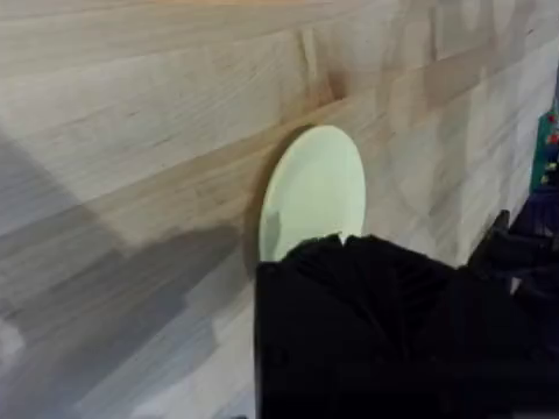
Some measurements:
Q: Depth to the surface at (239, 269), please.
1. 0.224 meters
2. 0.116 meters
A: 1
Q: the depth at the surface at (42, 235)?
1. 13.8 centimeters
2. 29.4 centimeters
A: 1
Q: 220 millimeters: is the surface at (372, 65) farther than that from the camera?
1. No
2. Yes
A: 2
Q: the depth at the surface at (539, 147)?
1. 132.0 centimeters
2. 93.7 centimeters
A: 2
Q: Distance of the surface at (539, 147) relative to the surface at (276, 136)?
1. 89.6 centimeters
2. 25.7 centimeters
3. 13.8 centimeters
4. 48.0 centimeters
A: 1
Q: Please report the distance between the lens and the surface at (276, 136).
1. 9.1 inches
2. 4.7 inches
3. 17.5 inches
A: 1
